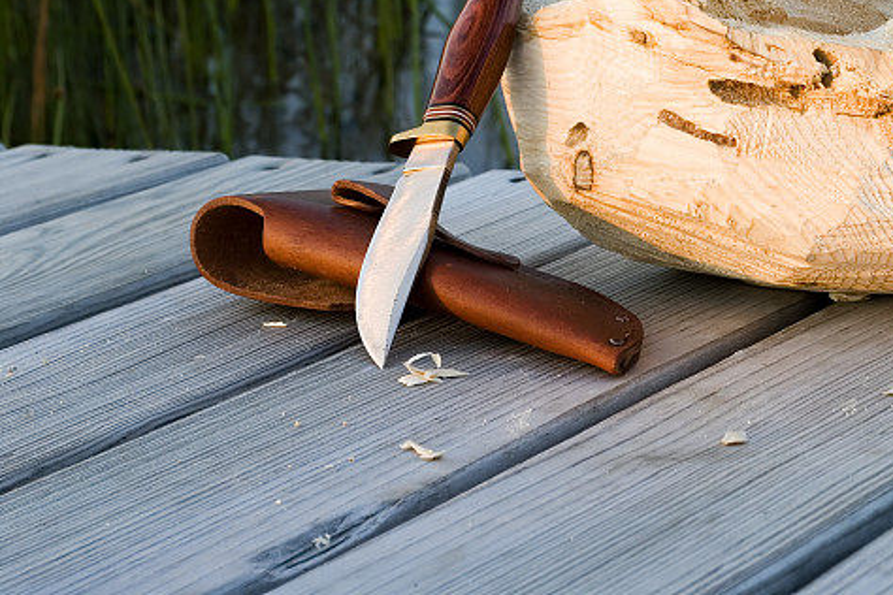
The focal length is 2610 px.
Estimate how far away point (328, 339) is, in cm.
114.5
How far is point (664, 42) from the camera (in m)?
1.111
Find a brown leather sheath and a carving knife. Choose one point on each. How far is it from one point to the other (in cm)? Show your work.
Brown leather sheath: at (445, 283), depth ≈ 112.5 cm
Carving knife: at (443, 134), depth ≈ 111.5 cm
Offset across the image ≈ 6.4 cm
Depth offset = 112.5 - 111.5 = 1.0 cm
Straight-line distance = √(offset across the image² + depth offset²) = √(6.4² + 1.0²) = 6.5 cm
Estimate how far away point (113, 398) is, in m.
1.091
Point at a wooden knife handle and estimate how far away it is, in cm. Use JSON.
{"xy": [477, 38], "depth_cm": 113.1}
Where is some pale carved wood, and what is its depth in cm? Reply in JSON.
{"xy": [848, 96], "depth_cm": 109.3}
